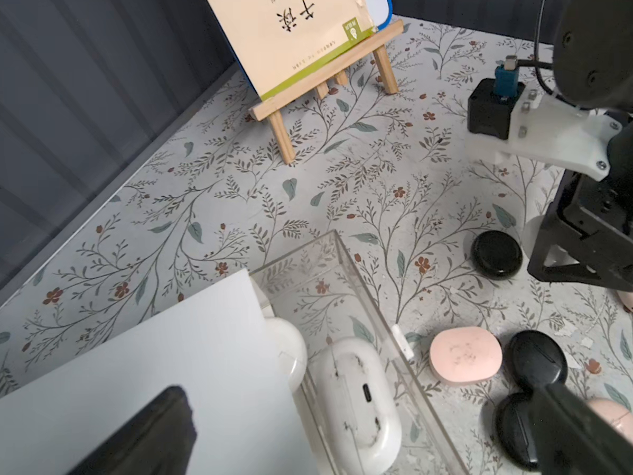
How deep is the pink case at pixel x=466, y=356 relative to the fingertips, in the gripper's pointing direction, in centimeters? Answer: about 14.1 centimeters
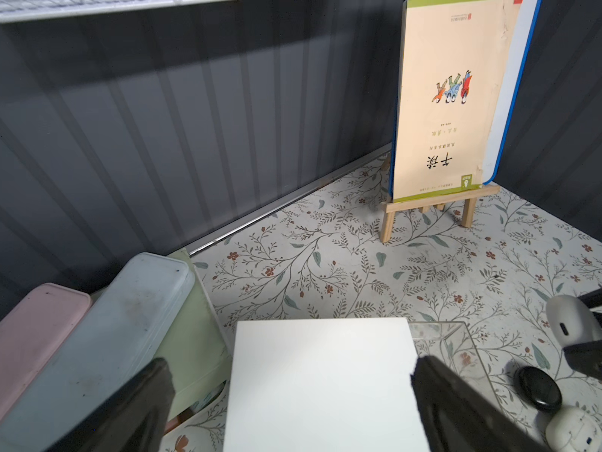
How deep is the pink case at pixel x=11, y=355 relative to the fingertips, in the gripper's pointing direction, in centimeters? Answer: about 10.9 centimeters
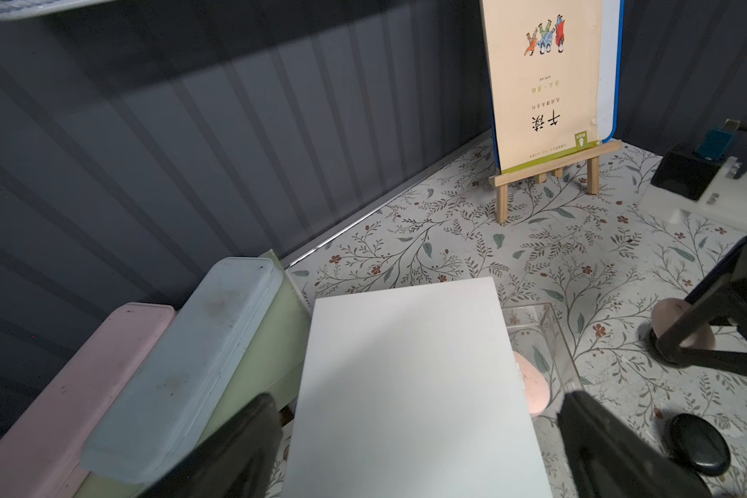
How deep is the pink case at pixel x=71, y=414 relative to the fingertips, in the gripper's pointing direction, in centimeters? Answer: about 10.5 centimeters
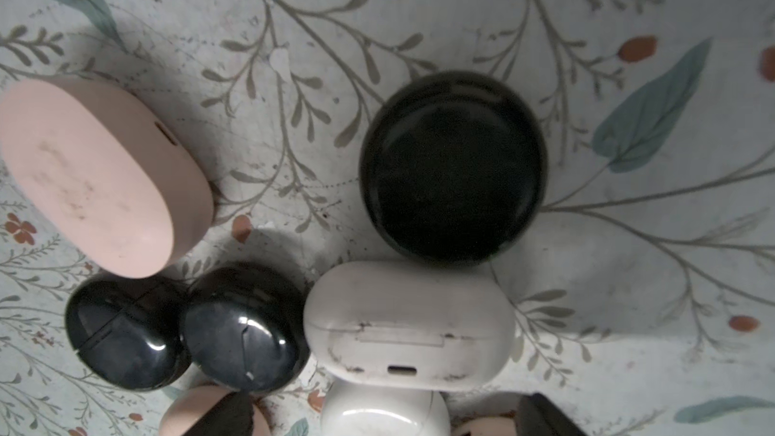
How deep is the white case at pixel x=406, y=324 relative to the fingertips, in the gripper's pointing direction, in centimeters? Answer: about 1.1 centimeters
